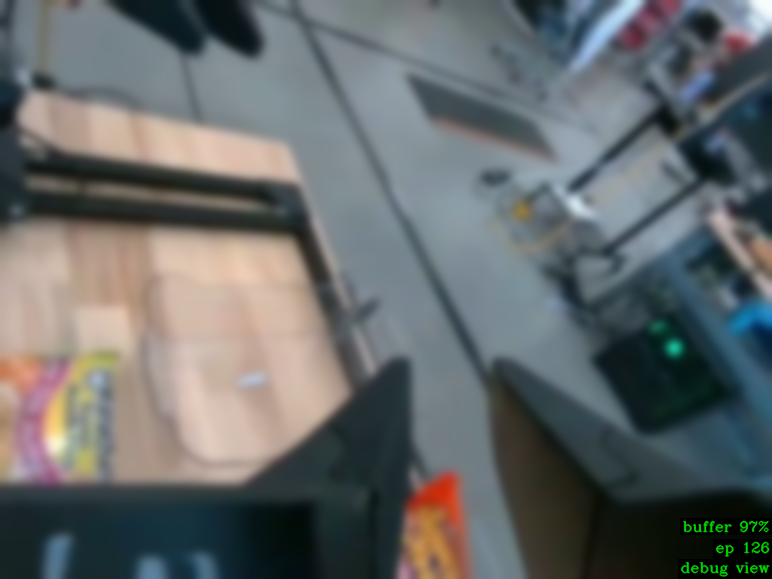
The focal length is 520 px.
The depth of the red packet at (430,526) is 47.5 cm.
